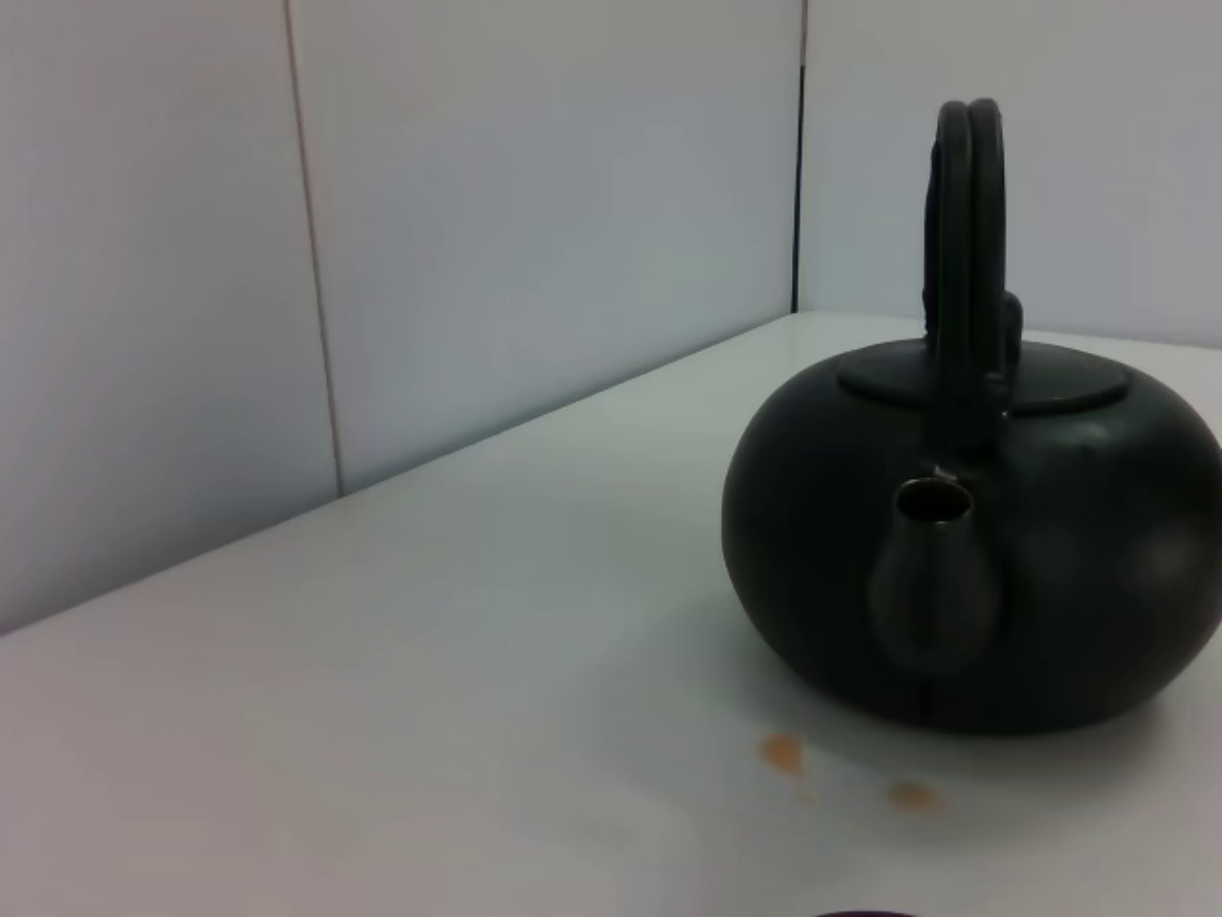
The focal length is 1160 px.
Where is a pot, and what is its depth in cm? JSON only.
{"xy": [991, 556], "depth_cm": 27.0}
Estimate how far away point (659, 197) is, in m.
0.65
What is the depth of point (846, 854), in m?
0.27
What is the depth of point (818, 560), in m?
0.29
